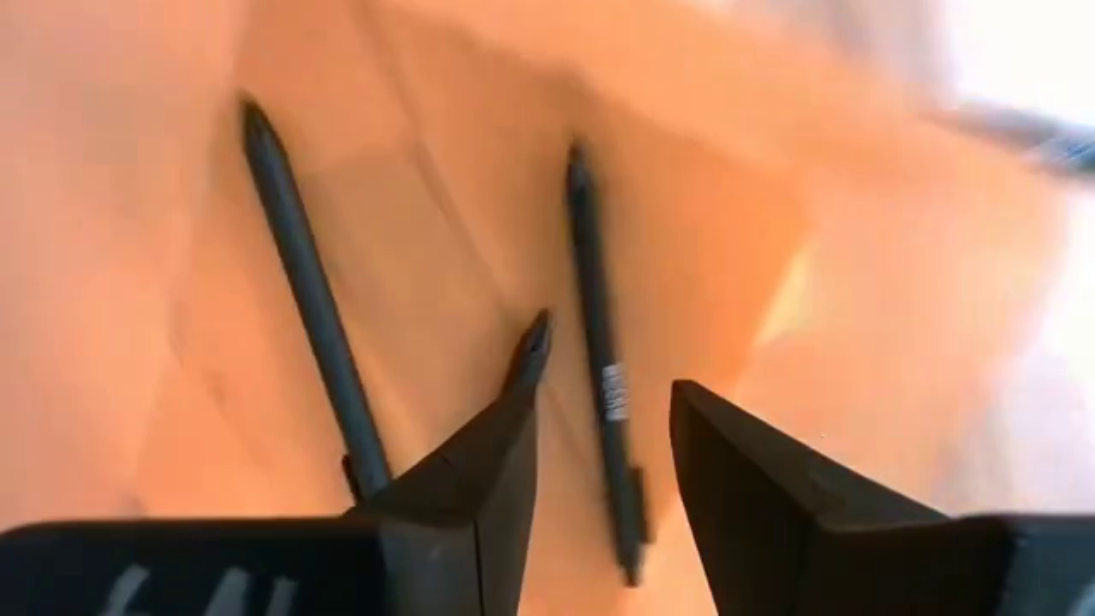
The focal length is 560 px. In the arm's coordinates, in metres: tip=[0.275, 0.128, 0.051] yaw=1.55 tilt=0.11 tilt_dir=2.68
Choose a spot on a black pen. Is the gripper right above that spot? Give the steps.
Black pen: at (606, 368)
Going straight down, the gripper lands at: (581, 315)
Error right in the picture ≈ 0.007 m
Error up in the picture ≈ -0.017 m
Picture right, in the arm's axes = (cos(yaw), sin(yaw)) = (cos(1.55), sin(1.55)) = (0.021, 1.000)
Picture up, in the arm's axes = (-sin(yaw), cos(yaw)) = (-1.000, 0.021)
Move = error right × picture right + error up × picture up = 0.007 × (0.021, 1.000) + (-0.017) × (-1.000, 0.021) = (0.017, 0.007) m
New position = tip + move = (0.275, 0.128) + (0.017, 0.007) = (0.292, 0.135) m
Distance to move = √(0.017² + 0.007²) = 0.018 m
Lined up (within 0.02 m)? 0.018 < 0.02, so yes
